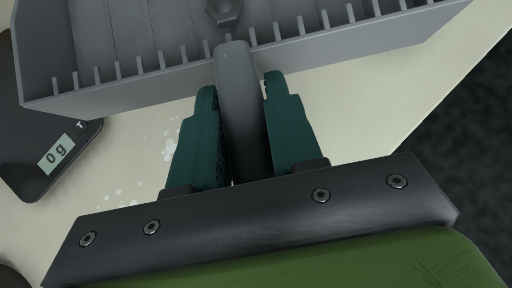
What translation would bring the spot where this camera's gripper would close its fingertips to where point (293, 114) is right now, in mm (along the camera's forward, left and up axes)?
(-46, -22, -14)

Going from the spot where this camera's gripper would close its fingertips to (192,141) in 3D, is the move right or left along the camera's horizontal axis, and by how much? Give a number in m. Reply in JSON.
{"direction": "left", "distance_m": 0.019}

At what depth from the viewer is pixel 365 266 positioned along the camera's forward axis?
0.155ft

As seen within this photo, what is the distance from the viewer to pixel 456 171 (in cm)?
115.3

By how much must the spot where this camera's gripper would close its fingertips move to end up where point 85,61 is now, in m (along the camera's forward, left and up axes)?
(0.039, 0.120, 0.035)

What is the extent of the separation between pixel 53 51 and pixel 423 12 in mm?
222

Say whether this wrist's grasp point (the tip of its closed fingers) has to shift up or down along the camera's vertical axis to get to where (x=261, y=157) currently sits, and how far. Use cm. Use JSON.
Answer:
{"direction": "down", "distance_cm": 3.2}

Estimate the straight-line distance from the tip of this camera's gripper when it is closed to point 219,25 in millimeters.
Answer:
62

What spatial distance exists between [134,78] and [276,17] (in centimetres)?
10.2

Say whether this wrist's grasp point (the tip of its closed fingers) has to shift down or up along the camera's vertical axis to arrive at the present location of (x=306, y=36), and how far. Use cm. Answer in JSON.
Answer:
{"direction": "up", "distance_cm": 2.8}

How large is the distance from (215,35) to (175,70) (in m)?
0.061

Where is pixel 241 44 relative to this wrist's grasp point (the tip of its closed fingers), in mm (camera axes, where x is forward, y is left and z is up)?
(-22, 1, 24)

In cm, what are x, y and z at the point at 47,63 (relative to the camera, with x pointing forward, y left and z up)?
(16.4, 13.3, 5.1)

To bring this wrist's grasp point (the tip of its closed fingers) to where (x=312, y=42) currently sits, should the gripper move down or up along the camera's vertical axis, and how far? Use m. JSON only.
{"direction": "up", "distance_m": 0.027}

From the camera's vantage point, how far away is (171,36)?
7.26 inches

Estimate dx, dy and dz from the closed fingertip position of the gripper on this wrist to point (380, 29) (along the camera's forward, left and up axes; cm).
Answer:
(-1.6, -7.2, 3.4)

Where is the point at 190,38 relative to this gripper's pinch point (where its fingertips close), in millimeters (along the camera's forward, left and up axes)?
(30, 40, 48)

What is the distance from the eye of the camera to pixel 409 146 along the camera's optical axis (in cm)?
117.9

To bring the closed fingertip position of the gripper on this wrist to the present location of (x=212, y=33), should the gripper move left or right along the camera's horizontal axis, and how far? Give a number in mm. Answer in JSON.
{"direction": "left", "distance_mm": 24}

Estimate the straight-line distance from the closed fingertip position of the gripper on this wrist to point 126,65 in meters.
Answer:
0.099
